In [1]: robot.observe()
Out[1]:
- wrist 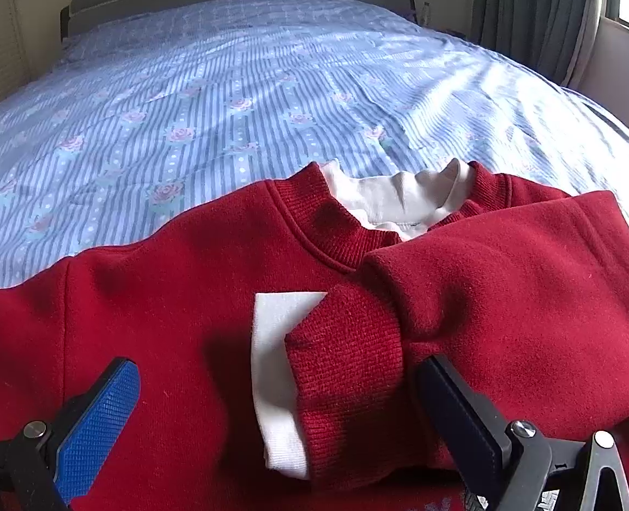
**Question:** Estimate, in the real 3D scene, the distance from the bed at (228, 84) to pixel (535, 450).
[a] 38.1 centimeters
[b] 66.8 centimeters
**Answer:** a

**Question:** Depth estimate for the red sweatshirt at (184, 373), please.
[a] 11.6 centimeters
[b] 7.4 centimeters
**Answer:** a

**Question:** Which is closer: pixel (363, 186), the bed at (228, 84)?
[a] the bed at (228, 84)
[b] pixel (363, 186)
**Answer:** b

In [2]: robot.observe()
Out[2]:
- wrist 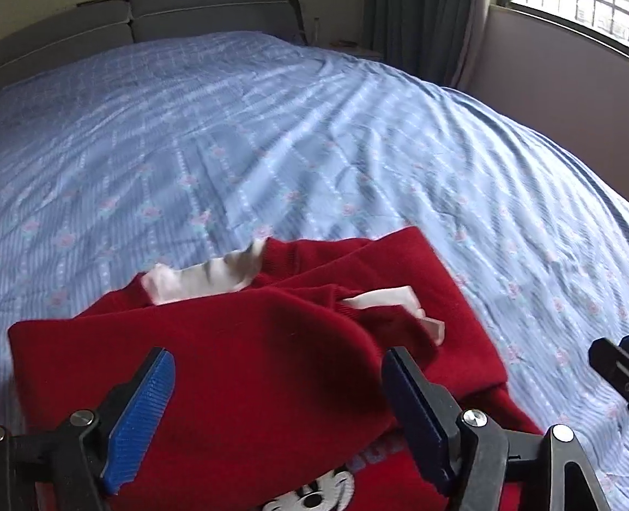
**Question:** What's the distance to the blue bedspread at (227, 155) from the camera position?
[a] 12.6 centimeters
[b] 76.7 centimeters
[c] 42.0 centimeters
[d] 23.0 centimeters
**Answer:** c

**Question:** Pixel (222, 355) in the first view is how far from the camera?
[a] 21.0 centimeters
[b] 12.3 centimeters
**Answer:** b

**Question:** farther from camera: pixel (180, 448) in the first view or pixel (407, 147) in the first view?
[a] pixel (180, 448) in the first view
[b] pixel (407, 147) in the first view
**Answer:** b

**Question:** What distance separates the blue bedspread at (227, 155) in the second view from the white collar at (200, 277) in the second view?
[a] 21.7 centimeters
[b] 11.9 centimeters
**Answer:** a

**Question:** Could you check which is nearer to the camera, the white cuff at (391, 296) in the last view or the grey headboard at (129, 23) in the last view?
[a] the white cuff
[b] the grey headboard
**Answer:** a

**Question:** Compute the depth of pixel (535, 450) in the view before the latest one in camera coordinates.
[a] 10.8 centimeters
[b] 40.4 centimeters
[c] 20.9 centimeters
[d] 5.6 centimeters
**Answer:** d

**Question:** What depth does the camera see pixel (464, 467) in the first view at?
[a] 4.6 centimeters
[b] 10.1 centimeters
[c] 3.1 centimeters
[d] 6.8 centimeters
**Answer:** d

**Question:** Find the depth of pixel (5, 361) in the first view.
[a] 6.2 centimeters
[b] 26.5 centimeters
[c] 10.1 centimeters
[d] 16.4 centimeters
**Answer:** c

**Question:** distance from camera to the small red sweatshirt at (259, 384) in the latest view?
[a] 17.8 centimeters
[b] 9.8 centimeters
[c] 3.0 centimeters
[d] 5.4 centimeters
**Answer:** a

